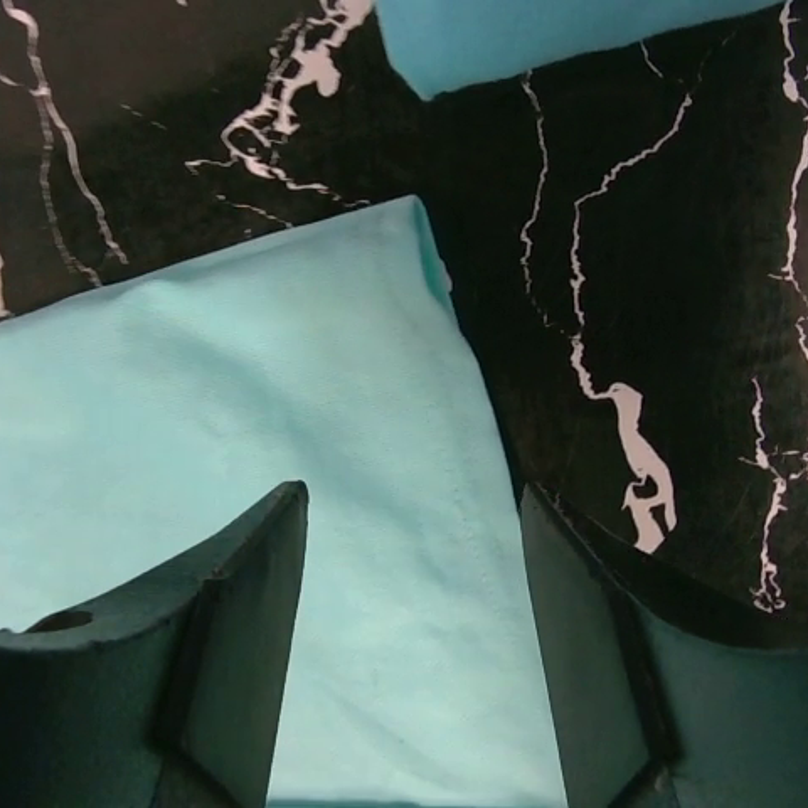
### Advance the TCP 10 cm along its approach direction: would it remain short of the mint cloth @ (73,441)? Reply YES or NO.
NO

